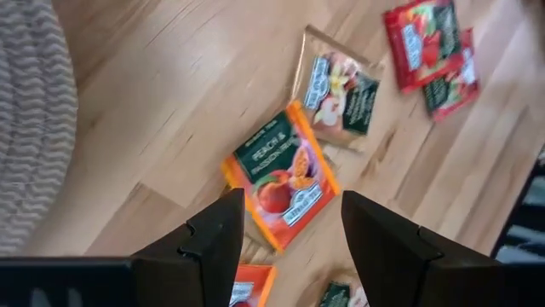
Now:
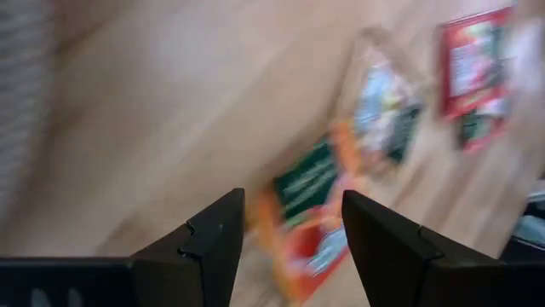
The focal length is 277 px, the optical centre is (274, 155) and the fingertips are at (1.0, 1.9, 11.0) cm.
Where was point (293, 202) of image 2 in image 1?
[259, 167]
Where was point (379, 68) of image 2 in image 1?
[326, 55]
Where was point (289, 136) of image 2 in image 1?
[253, 117]
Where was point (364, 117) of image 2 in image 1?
[318, 96]
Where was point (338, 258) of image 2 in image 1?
[311, 212]
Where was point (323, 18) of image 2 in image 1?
[270, 24]
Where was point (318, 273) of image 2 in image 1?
[294, 223]
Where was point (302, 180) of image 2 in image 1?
[264, 150]
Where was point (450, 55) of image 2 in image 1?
[399, 35]
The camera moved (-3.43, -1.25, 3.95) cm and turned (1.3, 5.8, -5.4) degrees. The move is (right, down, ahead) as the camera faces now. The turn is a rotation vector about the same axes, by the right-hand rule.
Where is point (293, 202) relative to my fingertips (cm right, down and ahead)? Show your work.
Match in image 1: (259, 167)
Lens distortion: small
With the camera's turn undone = (259, 167) rotated by (-1.3, -5.8, 5.4) degrees = (229, 171)
Shift in x = 229 - 293 = -64 px
Pixels from centre = 229 - 274 = -45 px
Depth = (focal length * move right - pixels from centre * move ahead) / shift = (277 * (-3.43) - (-45) * 3.95) / (-64) = (-950.11 - (-177.75)) / (-64) = -772.36 / (-64) = 12.1 cm
Right of the camera = (x - centre x) * depth / focal length = (293 - 274) * 12.1 / 277 = 0.8 cm
Down from the camera = (y - centre y) * depth / focal length = (202 - 155) * 12.1 / 277 = 2.1 cm
Offset = (right, down, depth) - fingertips = (0.8, 2.1, 12.1) - (1.0, 1.9, 11.0) = (-0.2, 0.2, 1.1) cm
Is that point where the fingertips would close? maybe
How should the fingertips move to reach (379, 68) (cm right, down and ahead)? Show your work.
Match in image 1: (326, 55)
Lens distortion: small
With the camera's turn undone = (326, 55) rotated by (-1.3, -5.8, 5.4) degrees = (306, 67)
Shift in x = 306 - 379 = -73 px
Pixels from centre = 306 - 274 = 32 px
Depth = (focal length * move right - pixels from centre * move ahead) / shift = (277 * (-3.43) - 32 * 3.95) / (-73) = (-950.11 - 126.4) / (-73) = -1076.51 / (-73) = 14.7 cm
Right of the camera = (x - centre x) * depth / focal length = (379 - 274) * 14.7 / 277 = 5.6 cm
Down from the camera = (y - centre y) * depth / focal length = (68 - 155) * 14.7 / 277 = -4.6 cm
Offset = (right, down, depth) - fingertips = (5.6, -4.6, 14.7) - (1.0, 1.9, 11.0) = (4.6, -6.5, 3.7) cm
Is that point where the fingertips would close? no
